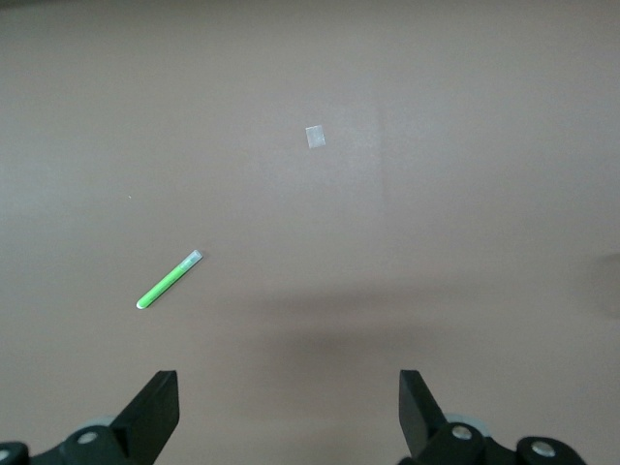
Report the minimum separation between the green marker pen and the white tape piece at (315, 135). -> 23.3 cm
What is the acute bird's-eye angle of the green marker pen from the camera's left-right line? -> 41°
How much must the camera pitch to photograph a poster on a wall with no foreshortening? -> 82°
